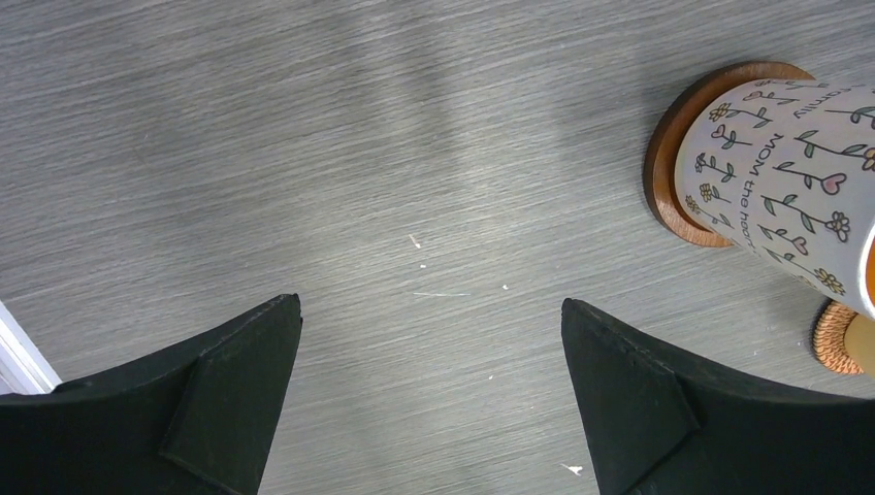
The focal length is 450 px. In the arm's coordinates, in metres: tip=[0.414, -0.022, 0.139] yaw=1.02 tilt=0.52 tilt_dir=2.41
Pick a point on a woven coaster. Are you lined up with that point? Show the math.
Woven coaster: pixel (837, 317)
Going straight down, the gripper lands at: (411, 207)
Offset right in the image ≈ 0.306 m
Offset up in the image ≈ -0.088 m
Image right, in the arm's axes = (cos(yaw), sin(yaw)) = (cos(1.02), sin(1.02)) = (0.523, 0.852)
Image up, in the arm's axes = (-sin(yaw), cos(yaw)) = (-0.852, 0.523)
Move = offset right * image right + offset up * image up = 0.306 * (0.523, 0.852) + (-0.088) * (-0.852, 0.523) = (0.235, 0.215) m
New position = tip + move = (0.414, -0.022) + (0.235, 0.215) = (0.649, 0.193) m
Distance to move = sqrt(0.235^2 + 0.215^2) = 0.319 m
Lined up (within 0.02 m)? 0.319 >= 0.02, so no
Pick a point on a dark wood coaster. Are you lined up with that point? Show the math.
Dark wood coaster: pixel (737, 74)
Going straight down, the gripper lands at: (411, 207)
Offset right in the image ≈ 0.176 m
Offset up in the image ≈ 0.074 m
Image right, in the arm's axes = (cos(yaw), sin(yaw)) = (cos(1.02), sin(1.02)) = (0.523, 0.852)
Image up, in the arm's axes = (-sin(yaw), cos(yaw)) = (-0.852, 0.523)
Move = offset right * image right + offset up * image up = 0.176 * (0.523, 0.852) + 0.074 * (-0.852, 0.523) = (0.029, 0.189) m
New position = tip + move = (0.414, -0.022) + (0.029, 0.189) = (0.443, 0.167) m
Distance to move = sqrt(0.029^2 + 0.189^2) = 0.191 m
Lined up (within 0.02 m)? 0.191 >= 0.02, so no
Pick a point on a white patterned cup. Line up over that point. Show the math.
White patterned cup: pixel (776, 157)
Going straight down, the gripper lands at: (411, 207)
Offset right in the image ≈ 0.151 m
Offset up in the image ≈ 0.040 m
Image right, in the arm's axes = (cos(yaw), sin(yaw)) = (cos(1.02), sin(1.02)) = (0.523, 0.852)
Image up, in the arm's axes = (-sin(yaw), cos(yaw)) = (-0.852, 0.523)
Move = offset right * image right + offset up * image up = 0.151 * (0.523, 0.852) + 0.040 * (-0.852, 0.523) = (0.045, 0.150) m
New position = tip + move = (0.414, -0.022) + (0.045, 0.150) = (0.459, 0.128) m
Distance to move = sqrt(0.045^2 + 0.150^2) = 0.157 m
Lined up already (within 0.02 m)? 0.157 >= 0.02, so no
